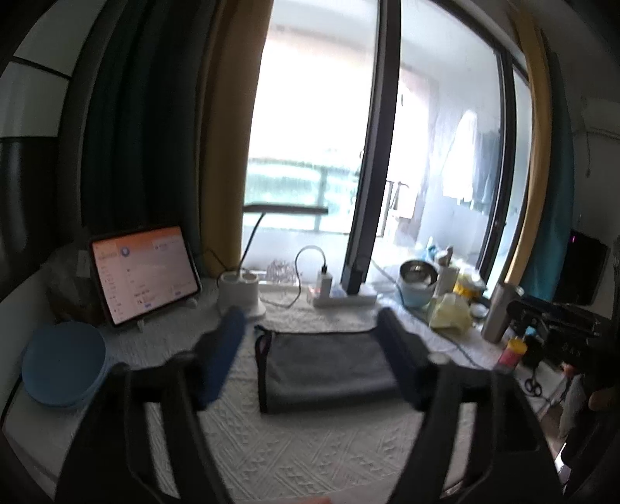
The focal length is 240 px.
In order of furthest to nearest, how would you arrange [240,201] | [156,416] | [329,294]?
[329,294], [240,201], [156,416]

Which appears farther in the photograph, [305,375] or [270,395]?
[305,375]

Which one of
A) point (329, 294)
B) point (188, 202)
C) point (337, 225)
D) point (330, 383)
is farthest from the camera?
point (337, 225)

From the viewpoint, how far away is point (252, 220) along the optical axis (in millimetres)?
663

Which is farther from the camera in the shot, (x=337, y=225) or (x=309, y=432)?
(x=337, y=225)

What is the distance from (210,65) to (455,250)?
4.004 feet

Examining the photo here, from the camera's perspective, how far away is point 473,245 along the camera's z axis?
1.053 meters

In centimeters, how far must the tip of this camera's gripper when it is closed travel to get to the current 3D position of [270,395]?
24.4

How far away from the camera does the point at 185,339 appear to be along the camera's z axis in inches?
15.02

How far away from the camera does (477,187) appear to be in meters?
0.929

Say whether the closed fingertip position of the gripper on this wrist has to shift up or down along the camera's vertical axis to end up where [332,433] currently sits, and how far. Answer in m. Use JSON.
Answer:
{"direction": "down", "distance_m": 0.217}

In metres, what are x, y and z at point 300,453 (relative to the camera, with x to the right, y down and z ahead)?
(-0.010, 0.258, 0.219)

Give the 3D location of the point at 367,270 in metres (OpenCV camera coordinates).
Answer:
(0.211, 0.071, 0.827)

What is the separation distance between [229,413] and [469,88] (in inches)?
54.34

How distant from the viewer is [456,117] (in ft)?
2.449

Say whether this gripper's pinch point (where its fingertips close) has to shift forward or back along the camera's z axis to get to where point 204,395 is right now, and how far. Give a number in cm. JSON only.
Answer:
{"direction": "back", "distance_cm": 6.6}

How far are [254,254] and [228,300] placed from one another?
258 millimetres

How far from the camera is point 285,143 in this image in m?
0.644

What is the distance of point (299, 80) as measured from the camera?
57.7 cm

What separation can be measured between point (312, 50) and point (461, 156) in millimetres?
754

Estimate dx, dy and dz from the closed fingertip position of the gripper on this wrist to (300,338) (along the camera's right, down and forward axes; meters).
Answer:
(-0.015, 0.140, 0.322)

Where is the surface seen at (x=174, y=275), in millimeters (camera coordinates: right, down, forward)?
(-299, 55, 471)

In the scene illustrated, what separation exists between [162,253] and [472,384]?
549mm

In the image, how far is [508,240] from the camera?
1035 mm

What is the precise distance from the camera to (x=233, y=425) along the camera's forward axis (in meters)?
0.244

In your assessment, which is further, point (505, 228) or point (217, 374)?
point (505, 228)

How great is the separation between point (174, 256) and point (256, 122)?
0.426 m
